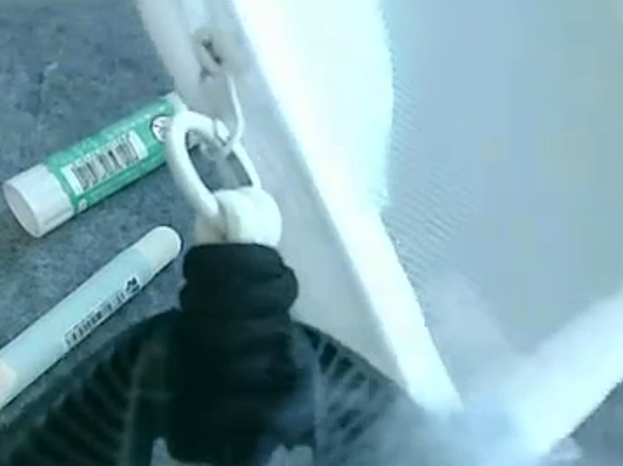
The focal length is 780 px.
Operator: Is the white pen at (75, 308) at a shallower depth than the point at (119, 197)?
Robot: Yes.
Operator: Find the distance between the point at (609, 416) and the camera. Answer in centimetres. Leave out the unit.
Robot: 23.6
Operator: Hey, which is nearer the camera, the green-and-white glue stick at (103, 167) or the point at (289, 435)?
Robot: point at (289, 435)
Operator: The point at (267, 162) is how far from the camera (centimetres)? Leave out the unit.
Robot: 15.0
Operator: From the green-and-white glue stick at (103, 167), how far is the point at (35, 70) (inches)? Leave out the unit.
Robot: 2.6
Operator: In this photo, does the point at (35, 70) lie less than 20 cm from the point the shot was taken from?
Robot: No.
